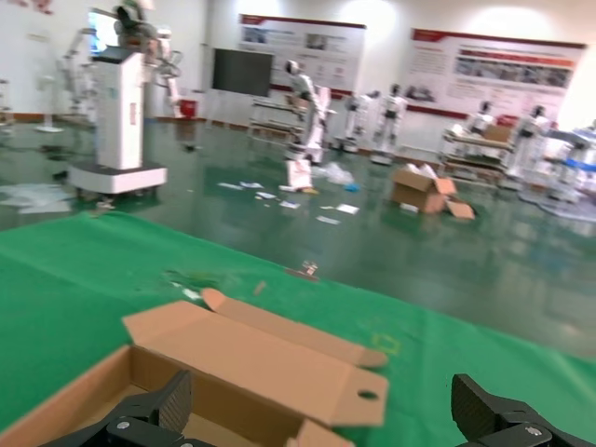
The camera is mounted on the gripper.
(1) Given 0.2m, is the holed-flap box seen at <252, 358> nearer the camera than that?
Solution: no
(2) Say the depth of pixel <439, 93>. [m]
Solution: 5.75m, roughly.
(3) Under 4m from the camera, pixel <236, 124>?
Solution: no
(4) What's the distance from my viewpoint to pixel <519, 324>, in m?
Solution: 2.25m from the camera.
